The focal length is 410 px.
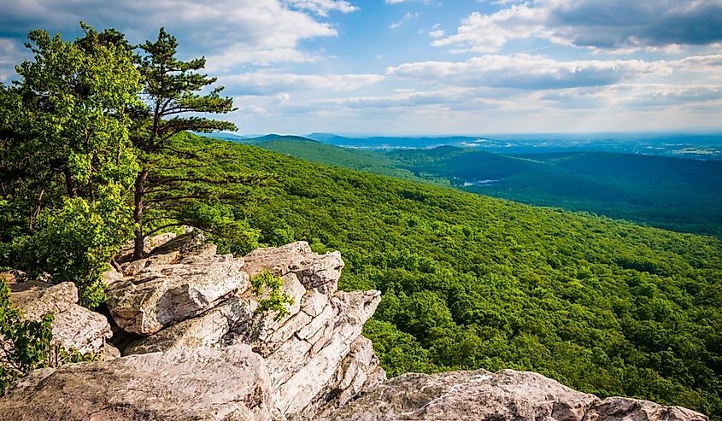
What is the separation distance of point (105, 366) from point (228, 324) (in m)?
4.86

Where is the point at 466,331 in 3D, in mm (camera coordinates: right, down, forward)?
(8722, 10070, 33969)

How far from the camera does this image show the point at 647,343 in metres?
40.8

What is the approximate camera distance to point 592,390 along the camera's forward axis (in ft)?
100

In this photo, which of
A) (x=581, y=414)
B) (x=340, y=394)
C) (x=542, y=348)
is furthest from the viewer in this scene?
(x=542, y=348)

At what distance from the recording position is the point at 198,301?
14.0m

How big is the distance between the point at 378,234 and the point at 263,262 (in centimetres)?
3210

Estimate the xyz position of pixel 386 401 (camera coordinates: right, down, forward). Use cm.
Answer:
(90, 674, 1441)

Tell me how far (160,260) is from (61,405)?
10719mm

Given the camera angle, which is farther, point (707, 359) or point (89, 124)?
point (707, 359)

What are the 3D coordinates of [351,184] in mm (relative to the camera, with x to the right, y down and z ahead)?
(-1645, -4486, 71625)

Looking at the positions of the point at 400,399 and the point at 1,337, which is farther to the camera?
the point at 400,399

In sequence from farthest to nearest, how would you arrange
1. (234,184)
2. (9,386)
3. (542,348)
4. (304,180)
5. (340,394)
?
(304,180), (542,348), (234,184), (340,394), (9,386)

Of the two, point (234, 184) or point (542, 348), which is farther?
point (542, 348)

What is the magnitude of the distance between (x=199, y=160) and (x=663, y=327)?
4914 cm

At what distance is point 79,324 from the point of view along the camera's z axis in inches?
477

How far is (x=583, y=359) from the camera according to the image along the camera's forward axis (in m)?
34.5

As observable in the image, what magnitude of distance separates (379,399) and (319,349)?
3.46 metres

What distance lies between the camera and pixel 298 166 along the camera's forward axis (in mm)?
72125

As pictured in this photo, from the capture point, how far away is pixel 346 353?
61.1 feet

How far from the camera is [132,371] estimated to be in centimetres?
954

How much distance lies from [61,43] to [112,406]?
12.3m

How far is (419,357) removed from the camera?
97.1ft
